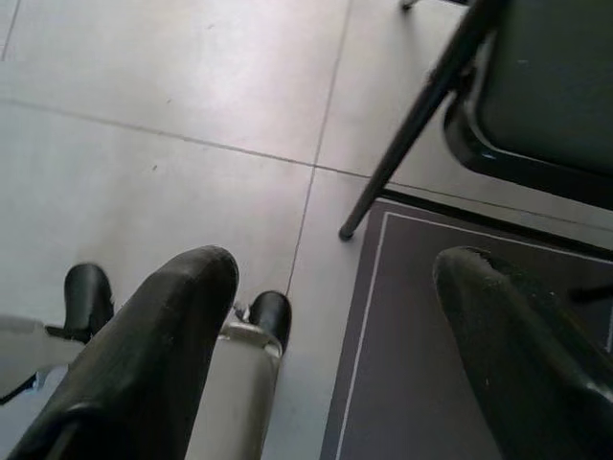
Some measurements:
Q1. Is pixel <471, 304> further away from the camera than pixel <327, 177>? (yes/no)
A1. no

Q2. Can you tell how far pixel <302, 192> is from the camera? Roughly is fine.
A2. I'd say 65cm.

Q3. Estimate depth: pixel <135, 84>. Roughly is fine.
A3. It's about 65cm away.

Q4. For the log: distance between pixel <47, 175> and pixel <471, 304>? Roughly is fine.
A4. Close to 73cm.

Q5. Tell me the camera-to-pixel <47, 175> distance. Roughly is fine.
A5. The camera is 64cm from pixel <47, 175>.

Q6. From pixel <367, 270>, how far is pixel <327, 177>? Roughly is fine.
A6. Looks like 17cm.

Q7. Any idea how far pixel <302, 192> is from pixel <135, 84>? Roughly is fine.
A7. Looks like 33cm.

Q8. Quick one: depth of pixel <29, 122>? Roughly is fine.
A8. 64cm from the camera.

